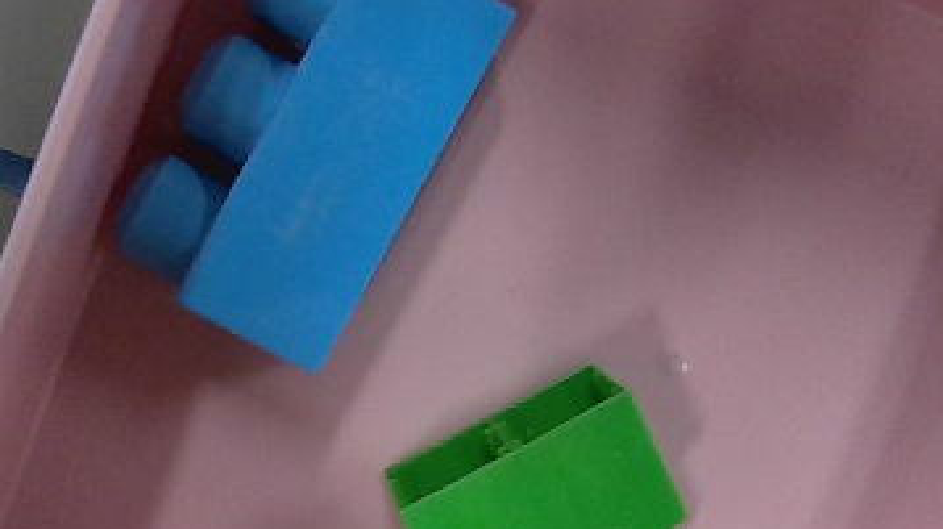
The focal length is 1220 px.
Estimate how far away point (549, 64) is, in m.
0.31
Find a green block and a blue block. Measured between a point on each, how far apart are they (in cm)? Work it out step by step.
Green block: pixel (557, 490), depth: about 29.6 cm
Blue block: pixel (341, 135), depth: about 27.5 cm
Difference across the image: about 9.8 cm
Depth difference = 29.6 - 27.5 = 2.1 cm
Distance = sqrt(difference across the image^2 + depth difference^2) = sqrt(9.8^2 + 2.1^2) = 10.0 cm
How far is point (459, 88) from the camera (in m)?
0.28
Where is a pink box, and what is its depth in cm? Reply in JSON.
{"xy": [838, 143], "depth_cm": 33.0}
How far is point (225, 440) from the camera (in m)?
0.32
